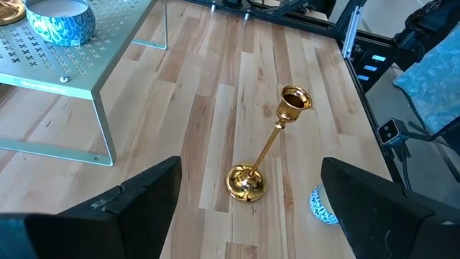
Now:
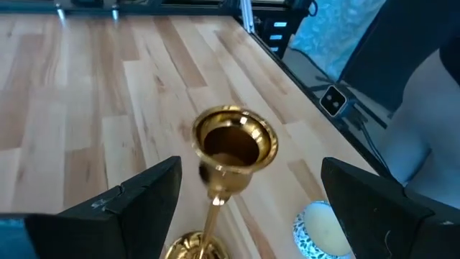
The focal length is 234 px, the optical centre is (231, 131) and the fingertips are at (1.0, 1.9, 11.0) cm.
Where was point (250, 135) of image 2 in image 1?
[302, 100]
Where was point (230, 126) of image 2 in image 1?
[295, 95]
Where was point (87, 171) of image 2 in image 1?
[203, 109]
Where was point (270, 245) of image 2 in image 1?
[292, 195]
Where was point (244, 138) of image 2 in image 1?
[299, 101]
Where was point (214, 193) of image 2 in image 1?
[277, 122]
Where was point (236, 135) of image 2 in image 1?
[296, 100]
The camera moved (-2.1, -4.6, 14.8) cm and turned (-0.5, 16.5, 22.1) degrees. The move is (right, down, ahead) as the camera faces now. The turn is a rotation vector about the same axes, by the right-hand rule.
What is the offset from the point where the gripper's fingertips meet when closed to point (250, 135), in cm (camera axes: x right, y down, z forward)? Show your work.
Same point in image 1: (302, 100)
Lens distortion: small
With the camera's turn undone = (302, 100) rotated by (0.5, -16.5, -22.1) degrees = (218, 88)
Disparity in y = 88 - 135 = -47 px
Pixels from centre = 88 - 131 = -43 px
Depth = (focal length · move down - pixels from centre · move ahead) / disparity = (234 · (-4.6) - (-43) · 14.8) / (-47) = (-1076.4 - (-636.4)) / (-47) = -440 / (-47) = 9.4 cm
Right of the camera = (x - centre x) · depth / focal length = (250 - 231) · 9.4 / 234 = 0.8 cm
Down from the camera = (y - centre y) · depth / focal length = (135 - 131) · 9.4 / 234 = 0.2 cm
Offset = (right, down, depth) - fingertips = (0.8, 0.2, 9.4) - (1.0, 1.9, 11.0) = (-0.2, -1.7, -1.6) cm
Between the fingers? no
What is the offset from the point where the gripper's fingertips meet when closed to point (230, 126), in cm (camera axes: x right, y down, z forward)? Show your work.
Same point in image 1: (295, 95)
Lens distortion: small
With the camera's turn undone = (295, 95) rotated by (0.5, -16.5, -22.1) degrees = (210, 86)
Disparity in y = 86 - 126 = -40 px
Pixels from centre = 86 - 131 = -45 px
Depth = (focal length · move down - pixels from centre · move ahead) / disparity = (234 · (-4.6) - (-45) · 14.8) / (-40) = (-1076.4 - (-666)) / (-40) = -410.4 / (-40) = 10.3 cm
Right of the camera = (x - centre x) · depth / focal length = (230 - 231) · 10.3 / 234 = 0.0 cm
Down from the camera = (y - centre y) · depth / focal length = (126 - 131) · 10.3 / 234 = -0.2 cm
Offset = (right, down, depth) - fingertips = (0.0, -0.2, 10.3) - (1.0, 1.9, 11.0) = (-1.0, -2.1, -0.7) cm
Between the fingers? no
